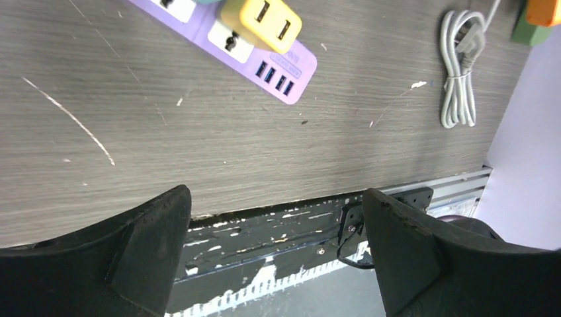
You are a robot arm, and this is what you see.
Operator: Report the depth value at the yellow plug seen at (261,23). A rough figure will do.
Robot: 17 centimeters
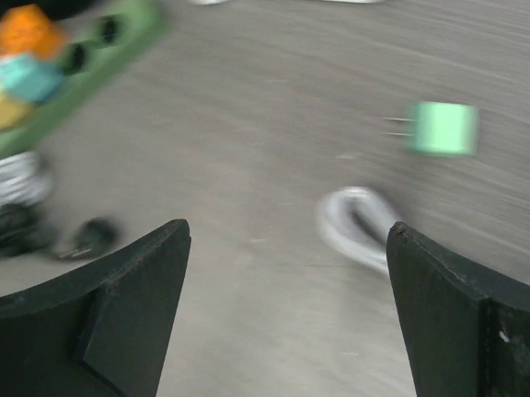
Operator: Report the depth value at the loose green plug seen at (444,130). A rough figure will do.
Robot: 31 centimeters
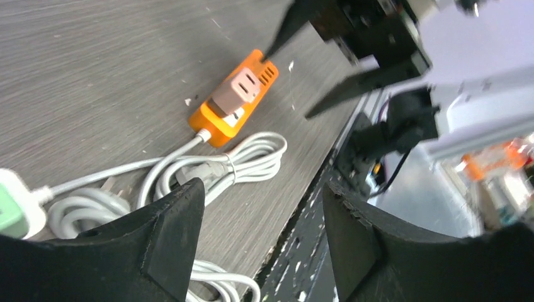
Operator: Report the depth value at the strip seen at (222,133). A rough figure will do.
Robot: 29 centimeters
